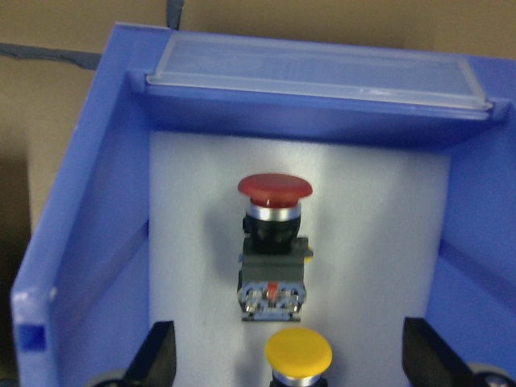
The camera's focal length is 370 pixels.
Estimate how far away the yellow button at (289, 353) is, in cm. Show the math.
Real size ≈ 3.8 cm
Edge pixels: (265, 353), (331, 353)
Size in the image = 331 − 265 = 66 px
Distance from the camera = focal length × real size / size in the image = 370 × 3.8 / 66 = 21.3 cm
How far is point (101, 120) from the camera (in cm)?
14.9
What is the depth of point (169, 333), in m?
0.14
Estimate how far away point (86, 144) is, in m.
0.14
